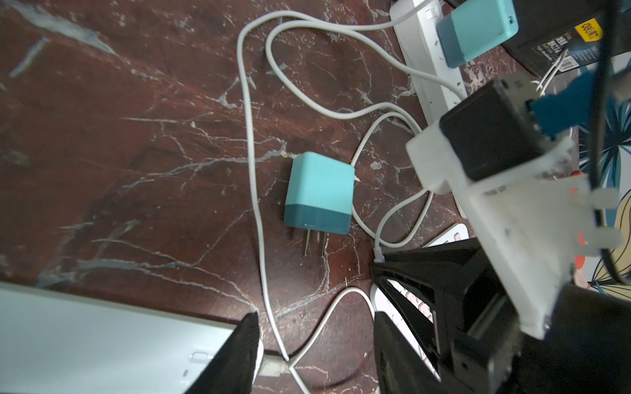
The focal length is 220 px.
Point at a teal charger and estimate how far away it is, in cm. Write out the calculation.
Pixel: (318, 203)
Endpoints: (315, 230), (326, 157)
Apparent span = √((326 − 315)² + (230 − 157)²) = 74 px
True span ≈ 4.3 cm
Depth = focal length × true span ÷ apparent span = 220 × 4.3 ÷ 74 = 12.8 cm
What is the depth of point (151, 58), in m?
0.12
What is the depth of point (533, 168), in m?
0.07
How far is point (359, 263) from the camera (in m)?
0.18
